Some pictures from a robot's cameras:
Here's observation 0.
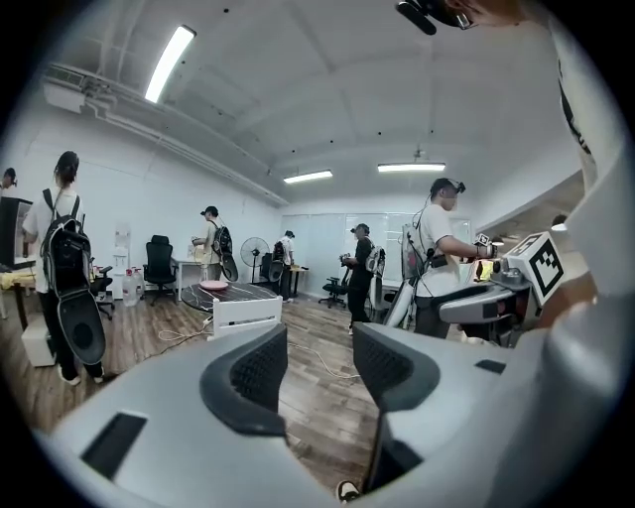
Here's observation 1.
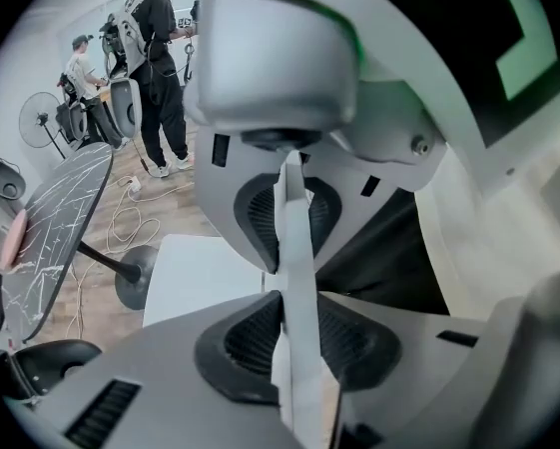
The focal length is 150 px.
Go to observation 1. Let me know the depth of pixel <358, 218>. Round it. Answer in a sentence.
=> I'd estimate 0.1 meters.
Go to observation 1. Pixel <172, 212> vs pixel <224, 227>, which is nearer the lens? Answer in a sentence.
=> Pixel <224, 227> is nearer the lens.
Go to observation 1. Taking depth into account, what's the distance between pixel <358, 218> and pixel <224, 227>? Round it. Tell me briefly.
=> approx 0.1 meters
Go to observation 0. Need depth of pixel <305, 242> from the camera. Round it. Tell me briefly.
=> Roughly 4.3 meters from the viewpoint.
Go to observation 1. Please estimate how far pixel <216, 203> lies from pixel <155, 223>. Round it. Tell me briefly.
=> Best guess: 1.3 meters.
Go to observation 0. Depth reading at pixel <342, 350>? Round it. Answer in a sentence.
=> I'd estimate 1.6 meters.
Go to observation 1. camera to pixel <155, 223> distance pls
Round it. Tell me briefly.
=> About 1.0 meters from the camera.
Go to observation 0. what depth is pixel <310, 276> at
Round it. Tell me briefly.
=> About 4.2 meters.
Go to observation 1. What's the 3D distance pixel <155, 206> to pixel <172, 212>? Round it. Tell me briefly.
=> Around 0.2 meters, point to point.
